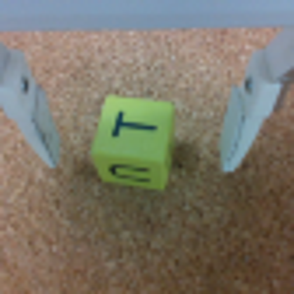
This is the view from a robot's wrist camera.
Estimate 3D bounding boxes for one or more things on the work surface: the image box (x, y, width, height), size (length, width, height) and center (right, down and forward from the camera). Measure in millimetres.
yellow-green letter cube: [91, 94, 84, 95], [61, 38, 35], [-3, -13, 198] mm

